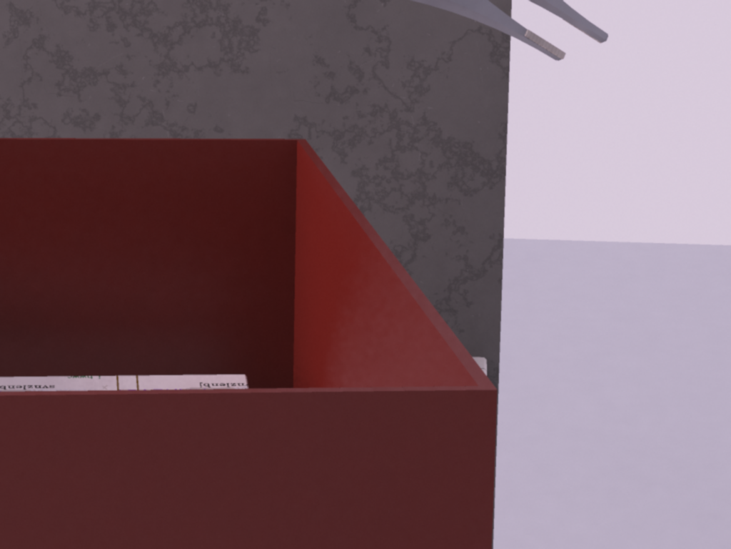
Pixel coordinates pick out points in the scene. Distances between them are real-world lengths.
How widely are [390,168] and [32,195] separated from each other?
1.529 feet

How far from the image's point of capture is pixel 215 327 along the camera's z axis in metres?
1.35

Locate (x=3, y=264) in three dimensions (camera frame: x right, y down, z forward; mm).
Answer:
(-211, -6, 1322)

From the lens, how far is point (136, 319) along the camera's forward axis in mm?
1339

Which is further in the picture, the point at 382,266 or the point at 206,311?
the point at 206,311

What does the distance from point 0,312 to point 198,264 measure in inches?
4.68

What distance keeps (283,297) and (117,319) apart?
99 millimetres

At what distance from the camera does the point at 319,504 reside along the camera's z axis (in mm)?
753

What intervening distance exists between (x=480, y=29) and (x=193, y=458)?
3.287 ft

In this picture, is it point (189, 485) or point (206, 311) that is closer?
point (189, 485)

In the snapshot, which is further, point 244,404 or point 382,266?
point 382,266

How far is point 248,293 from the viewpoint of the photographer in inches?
52.94

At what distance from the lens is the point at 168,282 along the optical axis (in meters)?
1.34

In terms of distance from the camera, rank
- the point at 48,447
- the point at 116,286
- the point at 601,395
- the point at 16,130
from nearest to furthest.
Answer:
the point at 48,447, the point at 116,286, the point at 16,130, the point at 601,395

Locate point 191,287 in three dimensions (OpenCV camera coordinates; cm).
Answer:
(-10.3, 0.8, 133.9)

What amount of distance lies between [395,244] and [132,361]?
43.5 cm

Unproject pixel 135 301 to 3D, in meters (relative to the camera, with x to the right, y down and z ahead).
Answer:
(-0.136, 0.016, 1.336)

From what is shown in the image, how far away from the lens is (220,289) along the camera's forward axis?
1.34 meters

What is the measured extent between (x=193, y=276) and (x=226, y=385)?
99 mm

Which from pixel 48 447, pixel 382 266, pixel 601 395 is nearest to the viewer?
pixel 48 447

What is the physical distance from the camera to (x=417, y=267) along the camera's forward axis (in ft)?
5.72

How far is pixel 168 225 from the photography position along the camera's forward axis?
1330mm

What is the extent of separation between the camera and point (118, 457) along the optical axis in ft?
2.43
